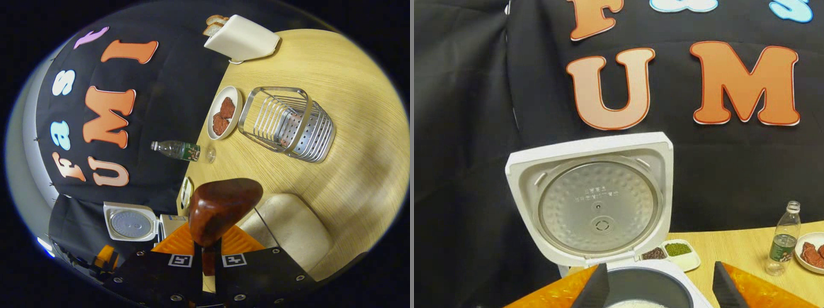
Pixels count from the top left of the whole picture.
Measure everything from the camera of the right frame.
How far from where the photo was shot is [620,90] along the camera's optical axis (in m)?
0.793

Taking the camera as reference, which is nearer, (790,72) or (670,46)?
(790,72)

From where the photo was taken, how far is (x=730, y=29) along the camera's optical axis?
1.900 ft

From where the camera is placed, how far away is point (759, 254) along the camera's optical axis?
0.517m

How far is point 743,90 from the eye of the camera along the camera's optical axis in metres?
0.612

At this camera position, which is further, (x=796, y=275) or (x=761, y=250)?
(x=761, y=250)

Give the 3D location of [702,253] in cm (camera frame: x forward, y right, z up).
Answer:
(60.3, 25.1, -35.0)

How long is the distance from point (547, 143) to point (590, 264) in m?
0.731

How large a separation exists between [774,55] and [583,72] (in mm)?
697

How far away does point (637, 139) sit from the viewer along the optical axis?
12.74 inches

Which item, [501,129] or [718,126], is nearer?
[718,126]

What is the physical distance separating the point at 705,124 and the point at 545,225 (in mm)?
583

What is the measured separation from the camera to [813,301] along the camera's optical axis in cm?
26.0

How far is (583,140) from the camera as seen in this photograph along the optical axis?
0.329 meters

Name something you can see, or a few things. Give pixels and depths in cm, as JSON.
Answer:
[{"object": "rice cooker", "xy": [630, 301], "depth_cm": 38.7}]

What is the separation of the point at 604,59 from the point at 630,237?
0.704 meters

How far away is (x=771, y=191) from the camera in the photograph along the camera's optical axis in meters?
0.641

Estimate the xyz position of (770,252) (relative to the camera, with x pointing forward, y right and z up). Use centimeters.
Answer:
(41.1, 36.3, -27.1)
